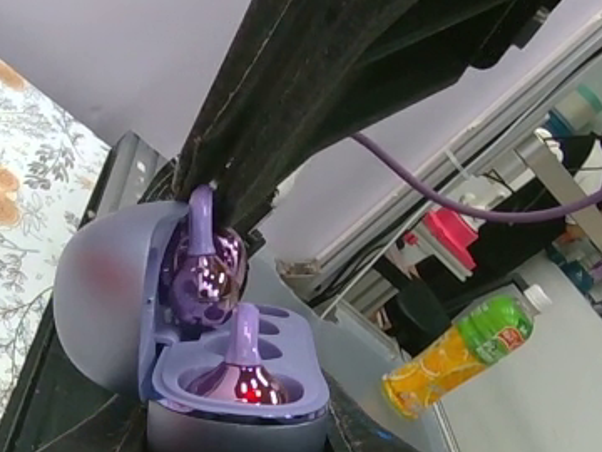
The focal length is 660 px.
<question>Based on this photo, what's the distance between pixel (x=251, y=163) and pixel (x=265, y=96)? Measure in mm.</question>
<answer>13 mm.</answer>
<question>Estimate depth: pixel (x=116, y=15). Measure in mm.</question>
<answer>691 mm.</answer>
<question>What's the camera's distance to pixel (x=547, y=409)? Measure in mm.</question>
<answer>2502 mm.</answer>
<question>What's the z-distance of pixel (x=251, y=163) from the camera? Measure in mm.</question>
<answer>125 mm.</answer>
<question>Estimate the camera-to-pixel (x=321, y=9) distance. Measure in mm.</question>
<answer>122 mm.</answer>
